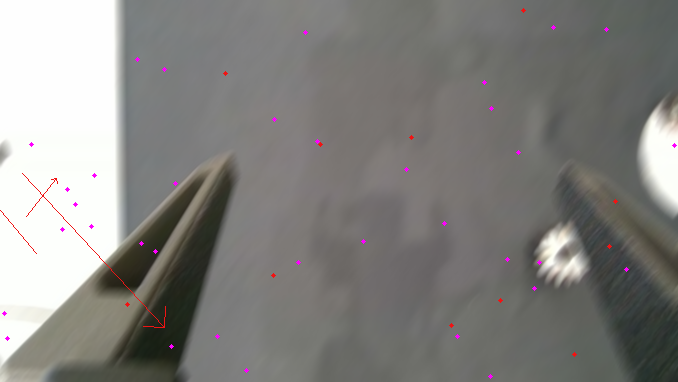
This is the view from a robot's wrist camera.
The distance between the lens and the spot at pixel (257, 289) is 426mm.
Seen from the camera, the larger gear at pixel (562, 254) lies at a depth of 382mm.
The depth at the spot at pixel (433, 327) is 409mm.
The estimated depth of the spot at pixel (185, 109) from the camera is 428mm.
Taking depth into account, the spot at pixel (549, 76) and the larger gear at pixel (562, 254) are 174mm apart.
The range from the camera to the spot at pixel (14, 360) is 66mm.
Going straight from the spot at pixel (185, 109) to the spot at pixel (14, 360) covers 393mm.
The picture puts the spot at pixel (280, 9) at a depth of 416mm.
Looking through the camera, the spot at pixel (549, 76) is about 391mm away.
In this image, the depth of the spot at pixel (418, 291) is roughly 410mm.
